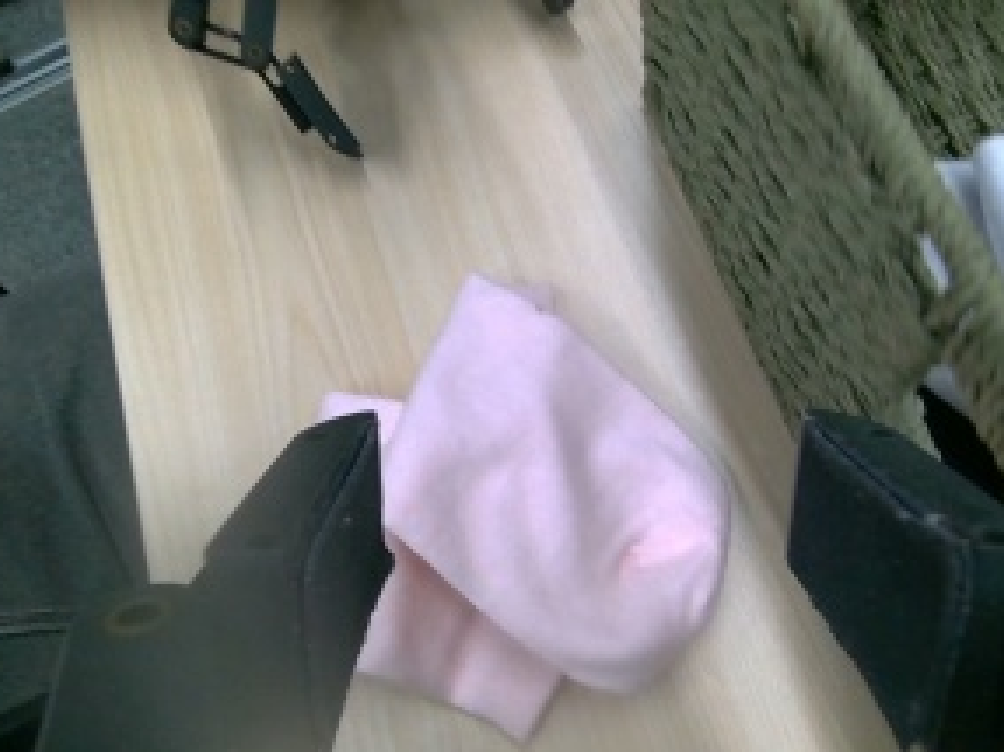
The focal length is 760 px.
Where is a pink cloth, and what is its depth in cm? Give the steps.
Location: (554, 505)
Edges: (363, 668), (638, 393)
Size in the image = √((638 - 363)² + (668 - 393)²) = 389 px
True size ≈ 11.2 cm
Distance from the camera = focal length · true size / size in the image = 760 · 11.2 / 389 = 21.9 cm
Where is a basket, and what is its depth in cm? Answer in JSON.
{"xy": [813, 96], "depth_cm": 14.2}
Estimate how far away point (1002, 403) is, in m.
0.11
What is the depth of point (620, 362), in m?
0.24
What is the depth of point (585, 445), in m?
0.22
